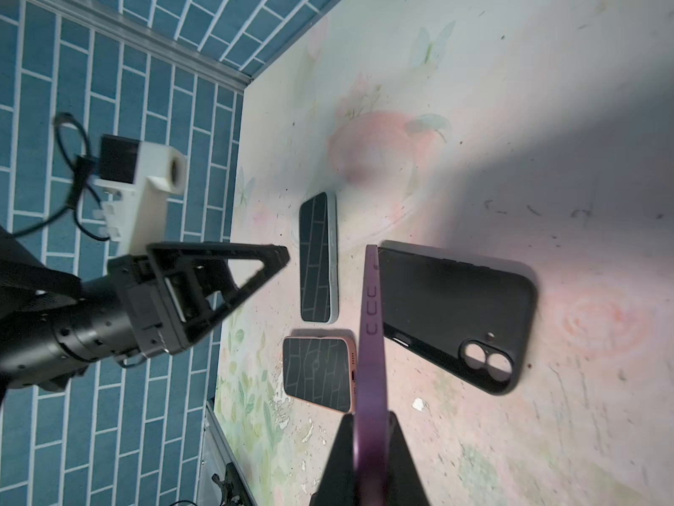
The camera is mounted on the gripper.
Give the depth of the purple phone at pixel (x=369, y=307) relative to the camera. 91 millimetres
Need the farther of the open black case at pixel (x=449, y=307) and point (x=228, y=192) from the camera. Point (x=228, y=192)
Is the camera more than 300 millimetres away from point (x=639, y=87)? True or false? False
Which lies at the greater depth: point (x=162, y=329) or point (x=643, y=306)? Point (x=162, y=329)
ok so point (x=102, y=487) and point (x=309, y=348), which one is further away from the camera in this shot Point (x=102, y=487)
